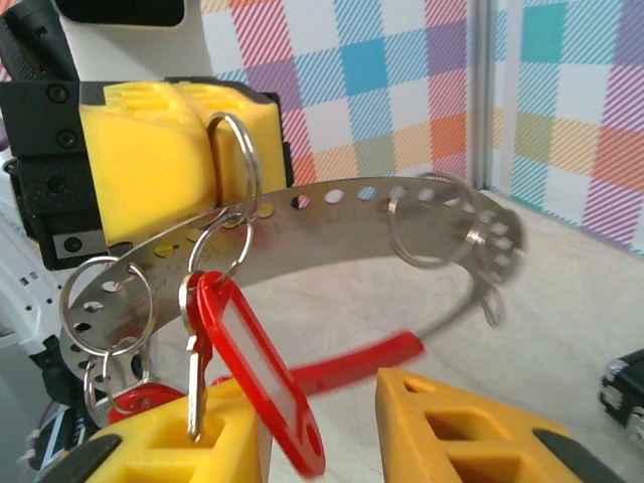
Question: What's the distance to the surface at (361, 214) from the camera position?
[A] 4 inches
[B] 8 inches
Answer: [A] 4 inches

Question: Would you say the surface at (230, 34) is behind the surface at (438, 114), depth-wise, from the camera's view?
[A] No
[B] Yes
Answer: [A] No

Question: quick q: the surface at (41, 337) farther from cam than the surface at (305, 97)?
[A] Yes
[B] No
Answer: [B] No

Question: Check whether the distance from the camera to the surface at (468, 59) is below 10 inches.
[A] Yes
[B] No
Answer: [B] No

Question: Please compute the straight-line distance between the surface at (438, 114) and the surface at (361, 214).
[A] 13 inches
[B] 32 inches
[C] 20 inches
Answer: [B] 32 inches

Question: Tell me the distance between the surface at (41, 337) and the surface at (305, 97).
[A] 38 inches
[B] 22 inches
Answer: [B] 22 inches

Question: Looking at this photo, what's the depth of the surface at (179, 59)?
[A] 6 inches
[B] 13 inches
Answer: [A] 6 inches

